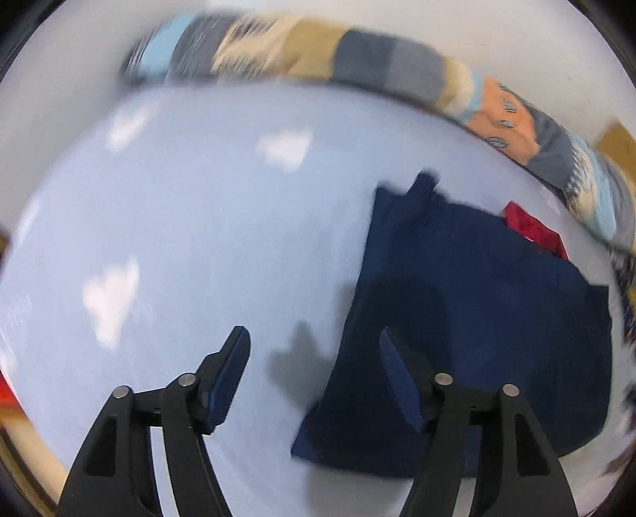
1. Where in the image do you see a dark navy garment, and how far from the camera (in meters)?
x=477, y=318, 0.19m
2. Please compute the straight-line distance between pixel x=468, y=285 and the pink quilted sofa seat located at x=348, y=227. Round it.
Not in the image
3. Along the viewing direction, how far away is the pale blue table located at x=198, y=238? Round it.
~0.22m
